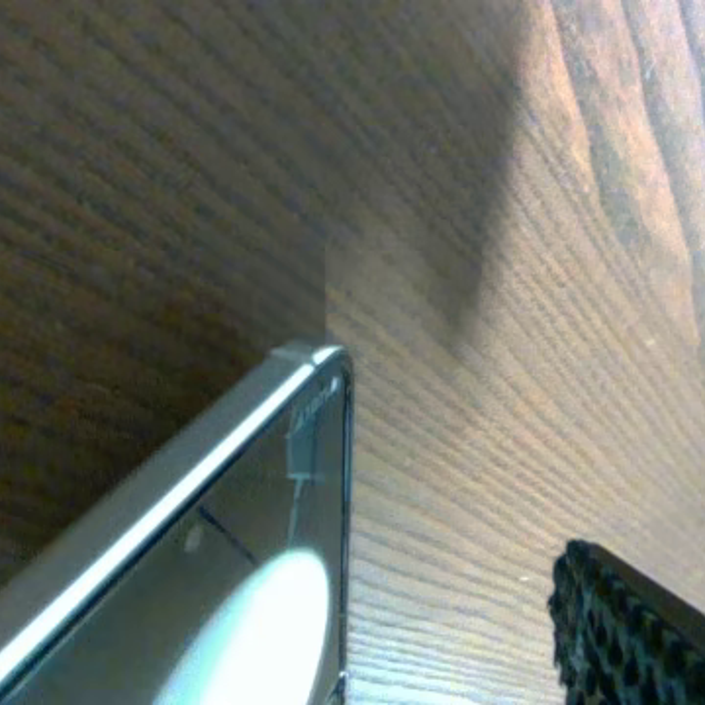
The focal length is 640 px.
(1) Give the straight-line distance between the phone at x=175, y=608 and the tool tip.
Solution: roughly 22 mm
